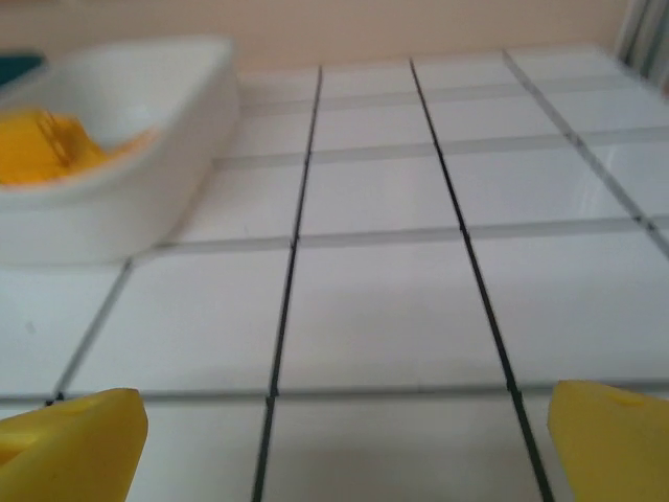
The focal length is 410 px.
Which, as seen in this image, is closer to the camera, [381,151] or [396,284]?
[396,284]

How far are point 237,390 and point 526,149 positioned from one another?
25.8 cm

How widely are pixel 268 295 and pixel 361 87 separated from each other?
279 millimetres

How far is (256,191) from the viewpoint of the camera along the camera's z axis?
29.1 cm

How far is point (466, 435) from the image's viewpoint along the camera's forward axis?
0.508 feet

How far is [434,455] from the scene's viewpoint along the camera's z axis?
151 millimetres

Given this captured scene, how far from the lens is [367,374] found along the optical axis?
0.178 metres

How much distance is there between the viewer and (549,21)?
429 mm

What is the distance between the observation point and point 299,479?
0.489 ft

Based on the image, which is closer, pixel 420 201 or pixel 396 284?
pixel 396 284

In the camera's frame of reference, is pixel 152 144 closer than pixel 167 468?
No

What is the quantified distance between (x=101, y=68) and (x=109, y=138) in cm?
6.5

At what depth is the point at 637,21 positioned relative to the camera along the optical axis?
0.418 metres

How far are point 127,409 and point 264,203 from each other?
0.205 metres

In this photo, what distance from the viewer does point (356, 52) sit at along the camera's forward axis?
17.92 inches

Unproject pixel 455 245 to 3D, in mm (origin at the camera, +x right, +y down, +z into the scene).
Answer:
(68, -6, 232)

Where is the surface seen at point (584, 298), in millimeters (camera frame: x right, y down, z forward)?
(120, 21, 196)

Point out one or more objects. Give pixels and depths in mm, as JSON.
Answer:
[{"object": "white tub", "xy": [116, 188], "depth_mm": 208}]
